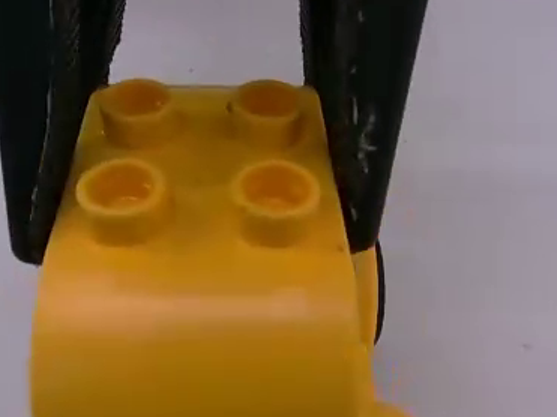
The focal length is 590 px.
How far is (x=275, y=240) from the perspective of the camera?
65mm

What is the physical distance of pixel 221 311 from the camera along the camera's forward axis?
0.196 feet

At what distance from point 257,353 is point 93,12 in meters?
0.057

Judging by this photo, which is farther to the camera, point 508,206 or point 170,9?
point 170,9

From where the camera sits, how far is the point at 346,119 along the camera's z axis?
7.1cm

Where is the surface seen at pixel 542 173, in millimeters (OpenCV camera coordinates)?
(73, -10, 172)

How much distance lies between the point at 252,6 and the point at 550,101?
4.53 inches

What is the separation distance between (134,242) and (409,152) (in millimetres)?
126

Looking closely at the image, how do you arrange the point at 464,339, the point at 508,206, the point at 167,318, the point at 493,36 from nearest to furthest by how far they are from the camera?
the point at 167,318 < the point at 464,339 < the point at 508,206 < the point at 493,36

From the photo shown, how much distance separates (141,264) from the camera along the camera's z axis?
62mm

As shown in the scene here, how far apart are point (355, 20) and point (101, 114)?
34mm

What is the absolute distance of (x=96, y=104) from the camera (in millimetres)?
80

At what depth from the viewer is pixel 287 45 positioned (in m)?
0.219

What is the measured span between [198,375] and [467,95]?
0.167m

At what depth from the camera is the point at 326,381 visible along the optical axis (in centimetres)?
6.0

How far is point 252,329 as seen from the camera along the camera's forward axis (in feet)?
0.195

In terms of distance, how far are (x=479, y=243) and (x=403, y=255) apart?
20mm

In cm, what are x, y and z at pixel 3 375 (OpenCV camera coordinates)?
(-5.7, 3.5, 11.5)

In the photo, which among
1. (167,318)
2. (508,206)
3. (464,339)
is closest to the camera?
(167,318)

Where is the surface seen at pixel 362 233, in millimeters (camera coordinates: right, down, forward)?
(10, 3, 75)

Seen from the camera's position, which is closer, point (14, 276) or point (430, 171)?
point (14, 276)

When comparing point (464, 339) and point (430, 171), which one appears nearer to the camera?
point (464, 339)

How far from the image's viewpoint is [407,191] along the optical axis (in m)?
0.164
